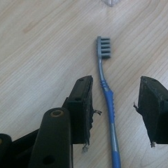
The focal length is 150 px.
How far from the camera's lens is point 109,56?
0.18m

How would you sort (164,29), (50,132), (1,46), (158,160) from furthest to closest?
(1,46), (164,29), (158,160), (50,132)

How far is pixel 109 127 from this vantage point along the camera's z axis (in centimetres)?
17.7

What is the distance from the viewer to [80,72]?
0.635 feet

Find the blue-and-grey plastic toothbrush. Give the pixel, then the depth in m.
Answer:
(106, 91), 0.176 m

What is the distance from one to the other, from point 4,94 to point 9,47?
0.204ft

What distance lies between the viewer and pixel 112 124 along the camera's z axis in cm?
17.1

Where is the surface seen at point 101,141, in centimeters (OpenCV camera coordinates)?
(2.0, 6.7, 17.7)

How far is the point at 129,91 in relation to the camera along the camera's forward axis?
180 mm

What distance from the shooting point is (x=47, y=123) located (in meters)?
0.07

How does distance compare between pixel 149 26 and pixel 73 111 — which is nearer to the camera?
pixel 73 111

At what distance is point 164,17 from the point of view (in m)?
0.19

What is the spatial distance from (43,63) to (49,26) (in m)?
0.05

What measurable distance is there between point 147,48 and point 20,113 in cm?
17.9

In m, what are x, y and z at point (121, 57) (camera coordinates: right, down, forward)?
(0.048, -0.033, 0.188)

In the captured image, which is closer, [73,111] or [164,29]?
[73,111]

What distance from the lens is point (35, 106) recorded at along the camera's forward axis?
196 mm

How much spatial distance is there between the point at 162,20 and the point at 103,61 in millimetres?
96
